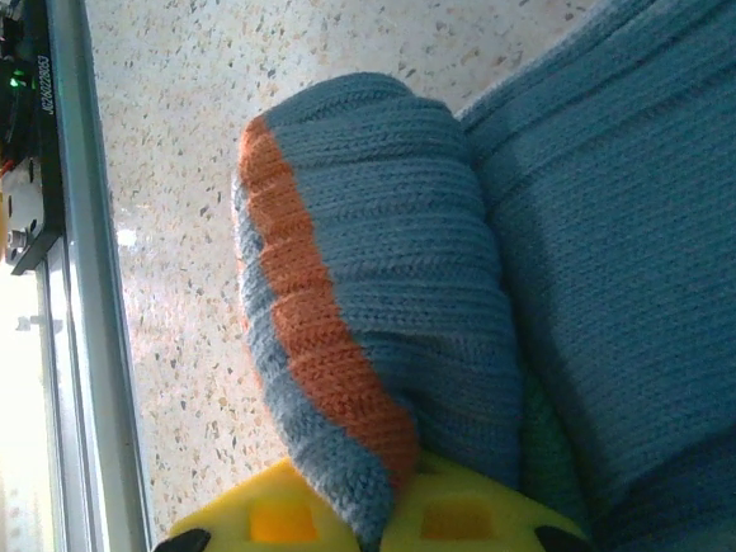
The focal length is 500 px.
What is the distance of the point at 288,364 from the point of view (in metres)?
0.07

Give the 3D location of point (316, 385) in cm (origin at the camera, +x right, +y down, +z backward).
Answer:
(-0.7, 1.5, -7.0)

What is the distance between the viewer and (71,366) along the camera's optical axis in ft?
0.82

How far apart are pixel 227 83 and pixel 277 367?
5.46 inches

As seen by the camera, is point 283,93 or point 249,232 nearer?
point 249,232

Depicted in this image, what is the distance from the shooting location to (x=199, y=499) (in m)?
0.17

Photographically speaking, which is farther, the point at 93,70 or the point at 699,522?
the point at 93,70

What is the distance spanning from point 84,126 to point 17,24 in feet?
0.36

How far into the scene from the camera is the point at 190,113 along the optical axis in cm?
19.4

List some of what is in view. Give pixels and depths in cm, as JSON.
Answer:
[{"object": "teal-green sock", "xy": [591, 208], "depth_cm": 8.1}]

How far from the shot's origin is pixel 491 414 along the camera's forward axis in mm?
76

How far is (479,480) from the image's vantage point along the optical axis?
7.5 centimetres

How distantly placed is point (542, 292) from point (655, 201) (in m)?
0.02

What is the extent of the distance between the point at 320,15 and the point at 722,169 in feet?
0.39

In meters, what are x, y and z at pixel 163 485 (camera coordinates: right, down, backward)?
(-0.077, 0.079, -0.183)

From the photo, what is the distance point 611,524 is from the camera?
79 mm

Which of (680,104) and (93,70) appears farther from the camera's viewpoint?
(93,70)

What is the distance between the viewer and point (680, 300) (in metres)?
0.07
